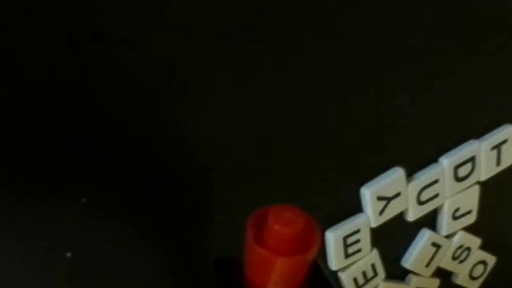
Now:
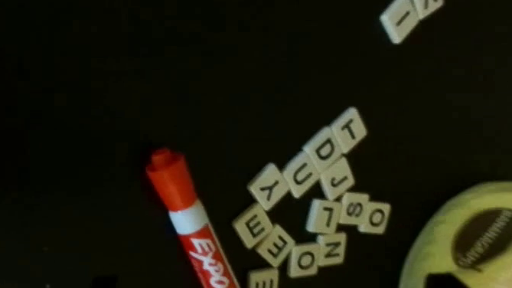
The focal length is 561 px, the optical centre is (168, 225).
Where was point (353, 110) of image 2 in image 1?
[511, 128]
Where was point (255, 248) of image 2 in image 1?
[339, 271]
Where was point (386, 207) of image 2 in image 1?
[492, 260]
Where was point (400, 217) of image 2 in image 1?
[497, 276]
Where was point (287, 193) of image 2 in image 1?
[401, 212]
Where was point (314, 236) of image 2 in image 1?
[406, 275]
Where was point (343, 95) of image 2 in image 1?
[509, 105]
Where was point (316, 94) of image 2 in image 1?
[483, 93]
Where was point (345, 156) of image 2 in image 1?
[480, 184]
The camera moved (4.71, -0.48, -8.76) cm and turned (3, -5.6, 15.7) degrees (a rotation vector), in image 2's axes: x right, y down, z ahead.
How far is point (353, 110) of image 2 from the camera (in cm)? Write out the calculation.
Same point in image 1: (511, 128)
Lens distortion: small
With the camera's turn undone = (511, 128) rotated by (-3, 5.6, -15.7) degrees = (547, 51)
Parallax in x = 547 - 353 = 194 px
Pixels from centre = 547 - 168 = 379 px
Depth = (focal length * move right - pixels from centre * move ahead) / parallax = (561 * 4.71 - 379 * (-8.76)) / 194 = (2642.31 - (-3320.04)) / 194 = 5962.35 / 194 = 30.7 cm
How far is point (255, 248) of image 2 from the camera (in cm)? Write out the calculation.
Same point in image 1: (339, 271)
Lens distortion: small
With the camera's turn undone = (339, 271) rotated by (-3, 5.6, -15.7) degrees = (412, 245)
Parallax in x = 412 - 255 = 157 px
Pixels from centre = 412 - 168 = 244 px
Depth = (focal length * move right - pixels from centre * move ahead) / parallax = (561 * 4.71 - 244 * (-8.76)) / 157 = (2642.31 - (-2137.44)) / 157 = 4779.75 / 157 = 30.4 cm
